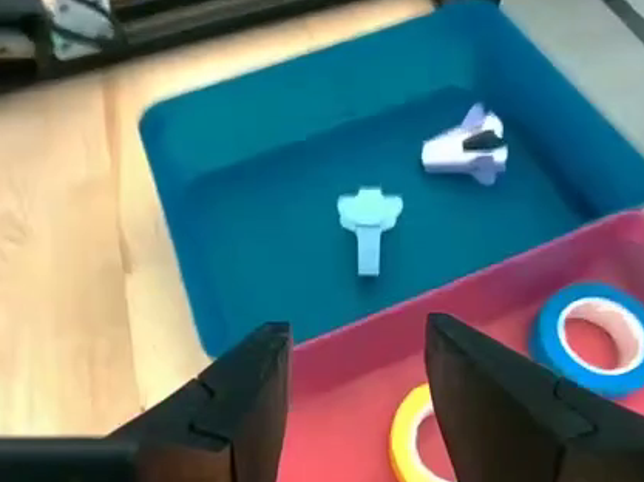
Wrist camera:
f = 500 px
Query: How far should you strafe to line up with the yellow tape located at (406,434), in cm?
Result: Maybe 3.7 centimeters to the right.
Query: Forward distance along the gripper's pointing direction, fingertips to the yellow tape located at (406,434), in cm?
Result: Still 9.4 centimeters.
Query: Before grasping, in my camera's picture, do I need to go up or down to point straight at the yellow tape located at (406,434)?
Result: Down, toward the yellow tape located at (406,434).
